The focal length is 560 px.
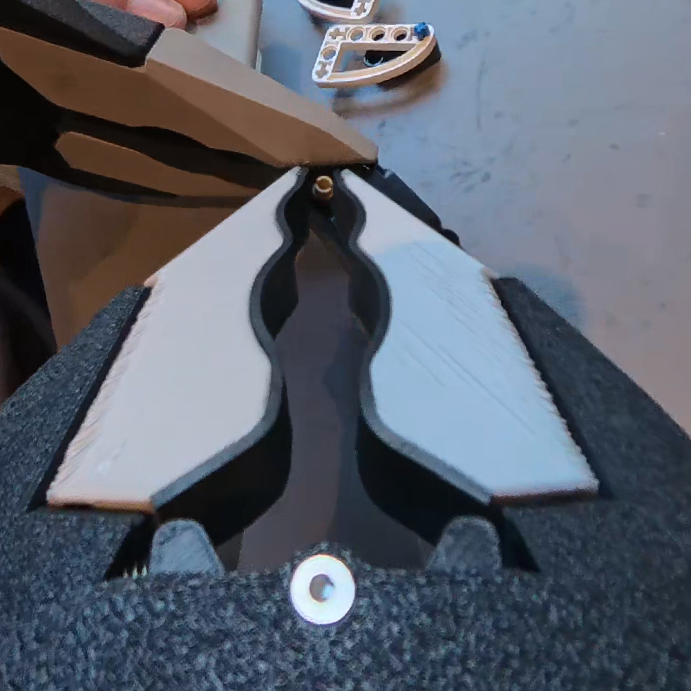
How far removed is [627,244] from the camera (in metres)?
0.147

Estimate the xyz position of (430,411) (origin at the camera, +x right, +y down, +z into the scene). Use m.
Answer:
(0.011, 0.008, 0.077)

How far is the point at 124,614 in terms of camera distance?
55 millimetres

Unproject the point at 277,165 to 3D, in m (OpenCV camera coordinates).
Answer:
(-0.019, -0.050, 0.144)

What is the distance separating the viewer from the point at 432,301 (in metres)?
0.094

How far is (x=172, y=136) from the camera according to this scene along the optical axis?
0.156 meters

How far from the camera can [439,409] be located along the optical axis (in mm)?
78

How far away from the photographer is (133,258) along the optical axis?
0.669 feet

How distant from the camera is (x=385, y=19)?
18.5 cm

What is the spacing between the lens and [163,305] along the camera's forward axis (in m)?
0.091

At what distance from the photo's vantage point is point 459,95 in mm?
170
